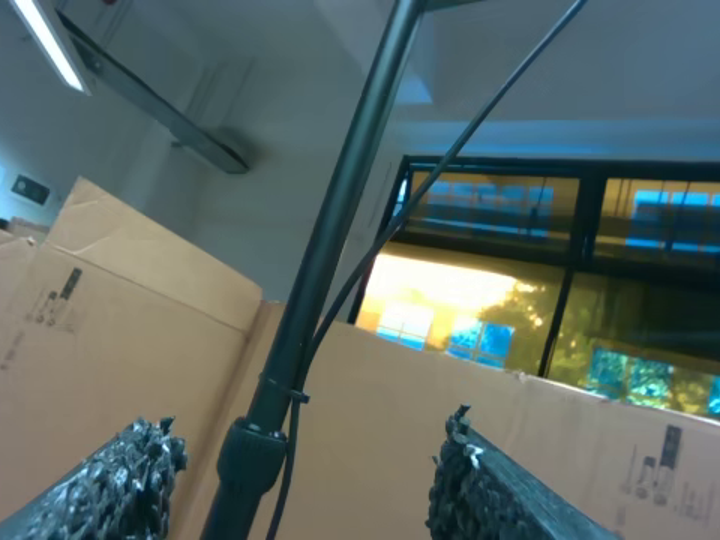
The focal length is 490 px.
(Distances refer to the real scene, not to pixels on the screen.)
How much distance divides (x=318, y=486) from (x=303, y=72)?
3.156m

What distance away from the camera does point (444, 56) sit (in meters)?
2.822

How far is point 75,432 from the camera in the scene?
1.004m

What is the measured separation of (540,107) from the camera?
2833 millimetres

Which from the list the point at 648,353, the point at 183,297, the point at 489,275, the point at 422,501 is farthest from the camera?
the point at 489,275

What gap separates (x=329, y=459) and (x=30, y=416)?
2.103 ft

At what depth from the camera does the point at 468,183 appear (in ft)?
11.617

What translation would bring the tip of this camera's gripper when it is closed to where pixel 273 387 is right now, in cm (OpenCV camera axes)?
(-3.3, 2.4, 14.3)

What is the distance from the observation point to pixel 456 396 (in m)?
1.046

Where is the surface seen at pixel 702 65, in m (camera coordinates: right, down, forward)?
(1.474, -0.888, 2.256)

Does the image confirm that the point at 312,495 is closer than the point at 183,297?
Yes

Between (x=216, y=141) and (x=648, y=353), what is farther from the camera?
(x=216, y=141)

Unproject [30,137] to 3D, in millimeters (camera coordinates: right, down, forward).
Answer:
(-2801, -1133, 3843)

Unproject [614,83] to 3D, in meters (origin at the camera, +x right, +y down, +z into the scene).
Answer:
(1.231, -0.912, 2.497)

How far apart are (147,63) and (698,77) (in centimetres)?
344.9

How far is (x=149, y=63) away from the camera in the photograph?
357.3cm

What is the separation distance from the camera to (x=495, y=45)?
2.613 metres

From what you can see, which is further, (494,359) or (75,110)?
(75,110)

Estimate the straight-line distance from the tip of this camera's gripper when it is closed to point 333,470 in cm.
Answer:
108.7

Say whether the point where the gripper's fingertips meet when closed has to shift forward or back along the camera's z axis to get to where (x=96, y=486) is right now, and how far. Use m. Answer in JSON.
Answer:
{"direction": "back", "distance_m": 0.032}

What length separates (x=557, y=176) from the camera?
323.6 centimetres

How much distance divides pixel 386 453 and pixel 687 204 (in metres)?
2.567

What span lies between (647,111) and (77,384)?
278.3 centimetres

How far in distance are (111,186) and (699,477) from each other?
4802 mm

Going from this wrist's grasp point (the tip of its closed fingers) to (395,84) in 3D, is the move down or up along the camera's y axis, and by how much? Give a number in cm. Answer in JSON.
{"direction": "up", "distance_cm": 13.9}

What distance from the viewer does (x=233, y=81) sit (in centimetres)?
391.7

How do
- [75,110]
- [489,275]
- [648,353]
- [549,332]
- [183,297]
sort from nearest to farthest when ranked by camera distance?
[183,297]
[648,353]
[549,332]
[489,275]
[75,110]
